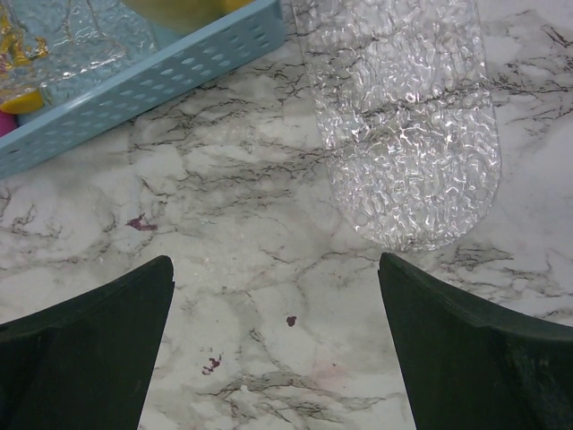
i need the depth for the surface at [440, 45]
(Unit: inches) 9.3 inches
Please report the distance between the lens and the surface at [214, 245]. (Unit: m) 0.283 metres
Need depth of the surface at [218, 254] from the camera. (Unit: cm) 28.4 centimetres
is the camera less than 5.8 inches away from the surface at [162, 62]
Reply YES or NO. NO
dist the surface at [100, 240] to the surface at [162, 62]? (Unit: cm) 17.5 centimetres
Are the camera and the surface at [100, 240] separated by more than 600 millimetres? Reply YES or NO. NO
